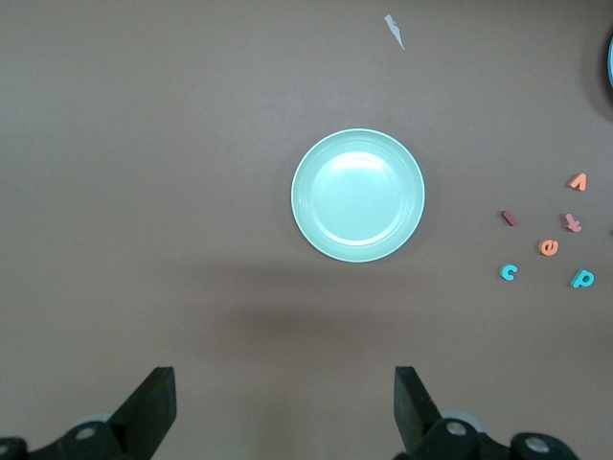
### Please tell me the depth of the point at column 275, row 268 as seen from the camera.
I'd say 592 millimeters.

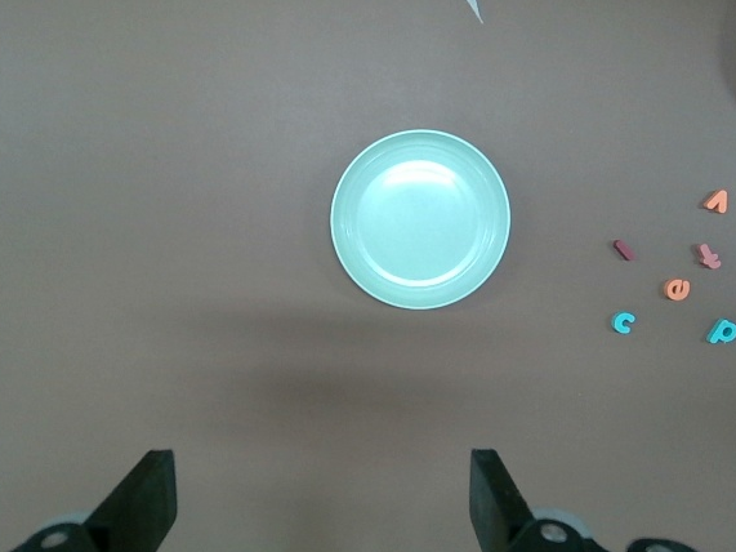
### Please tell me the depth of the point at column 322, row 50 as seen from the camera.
I'd say 549 millimeters.

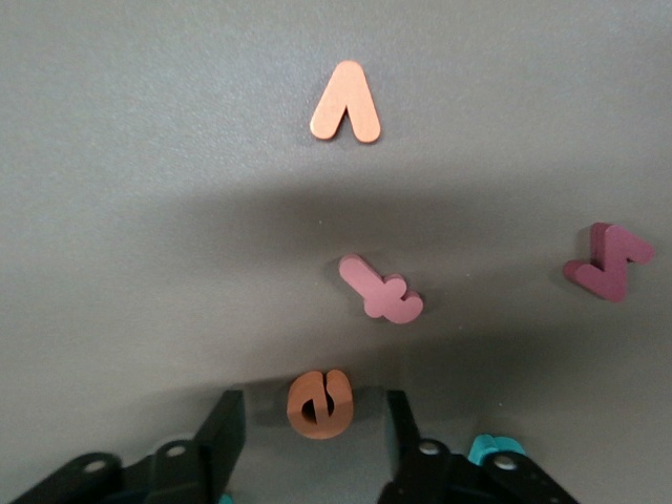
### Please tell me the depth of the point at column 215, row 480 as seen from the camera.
I'd say 125 millimeters.

